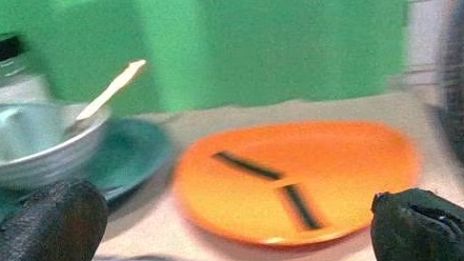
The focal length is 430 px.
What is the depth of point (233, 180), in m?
0.417
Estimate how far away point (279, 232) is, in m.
0.330
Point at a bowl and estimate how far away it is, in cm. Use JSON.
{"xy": [59, 162], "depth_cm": 41.4}
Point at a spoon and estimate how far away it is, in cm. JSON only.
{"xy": [134, 67], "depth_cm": 49.3}
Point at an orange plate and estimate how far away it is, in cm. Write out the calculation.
Location: (326, 167)
Edges: (177, 197), (417, 170)
Span in the image = √((417 − 177)² + (197 − 170)²) = 242 px
Actual span ≈ 21.2 cm
Depth = focal length × actual span / span in the image = 430 × 21.2 / 242 = 37.7 cm
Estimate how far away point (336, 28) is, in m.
0.511
